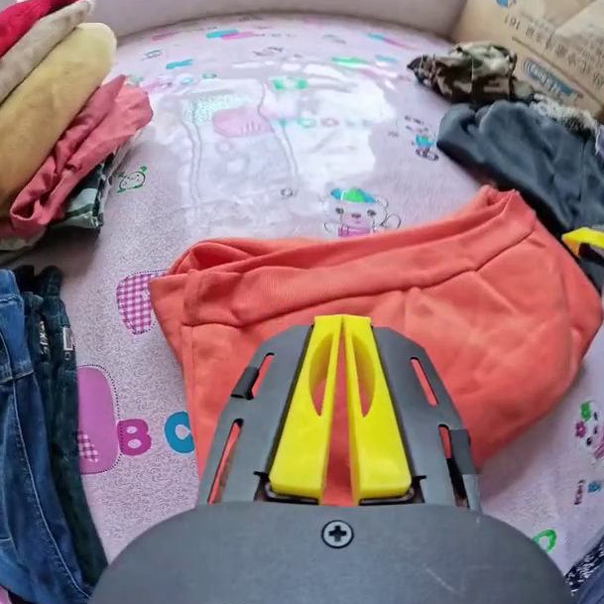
The direct distance between the surface at (139, 428) and the surface at (398, 114) works out to 0.831 metres.
From the lens, the surface at (482, 124) is about 0.542 metres away.
The distance between the lens and the surface at (139, 428) is 0.279 metres.
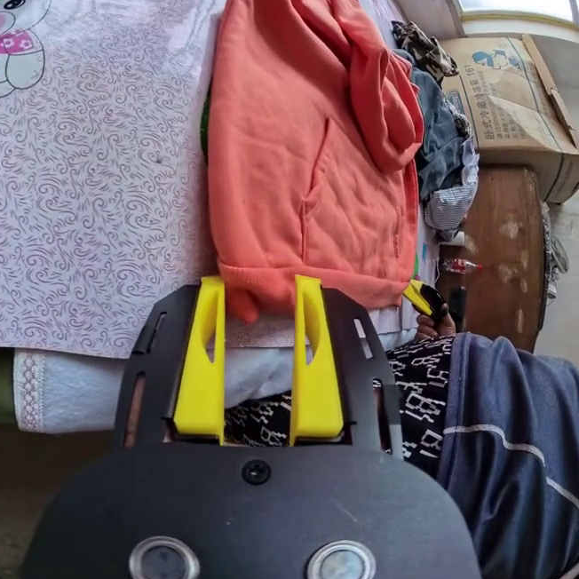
The direct distance between the surface at (174, 391) and the surface at (369, 288) works out to 0.363 metres.
From the lens, the surface at (252, 376) is about 0.241 metres away.
The distance between the lens and the surface at (261, 122) is 0.185 metres.
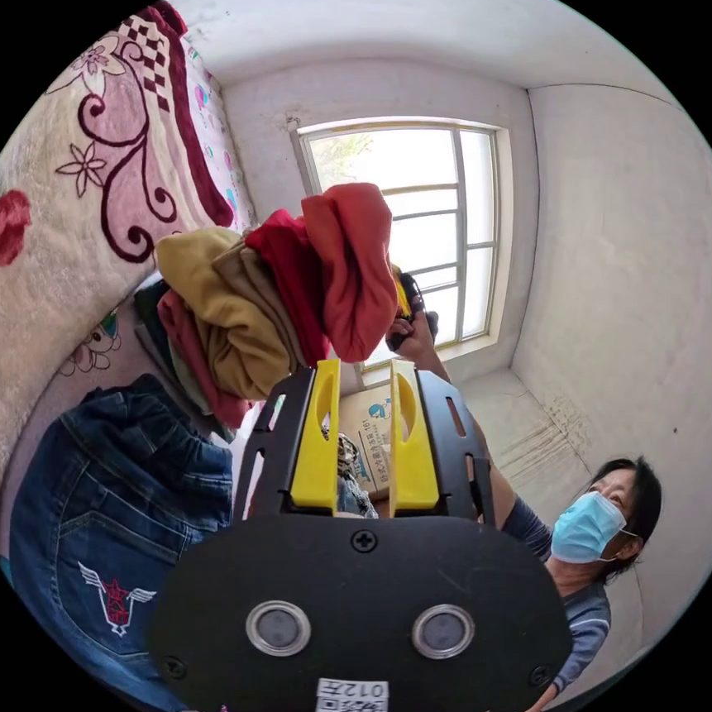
The direct distance between the surface at (520, 212) and the surface at (456, 281) works out to 1.205 metres.
From the lens, the surface at (451, 211) is about 2.225 metres away.
The distance between the lens and the surface at (456, 281) is 2.790 metres.
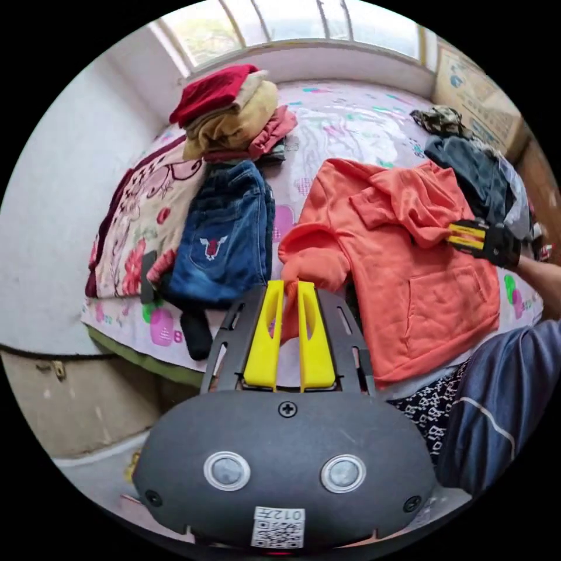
The direct distance between the surface at (405, 303) and the surface at (166, 360) works out to 0.779 metres.
From the lens, the surface at (328, 141) is about 0.539 metres away.
The distance between the lens and the surface at (405, 303) is 0.349 metres.
